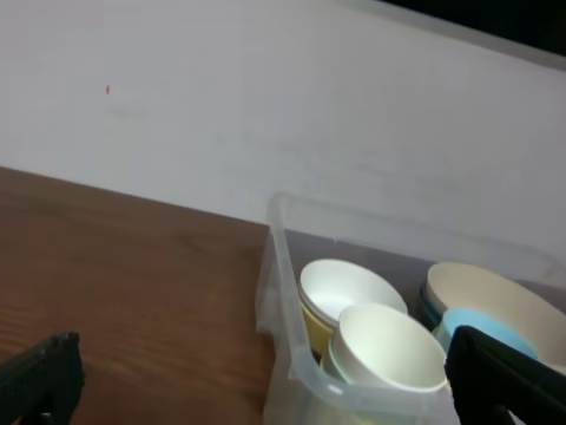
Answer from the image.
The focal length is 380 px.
Say which is nearer to the lens: the point at (201, 92) or the point at (185, 319).
the point at (185, 319)
Please report the distance between the lens and the point at (45, 363).
7.6 cm
In the actual world, the white cup at pixel (387, 352) is how far from the white wall at pixel (231, 106)?
42.8 cm
Estimate how far the point at (140, 65) lies from the point at (201, 92) in the physical scene.
9.5 cm
Order the white wall at pixel (231, 106) and the white cup at pixel (387, 352) by distance to the camera: which is closest?
the white cup
camera to the point at (64, 104) distance pls
56.4 cm
Camera-wise, the point at (482, 285) or the point at (80, 175), which is closer?
the point at (482, 285)
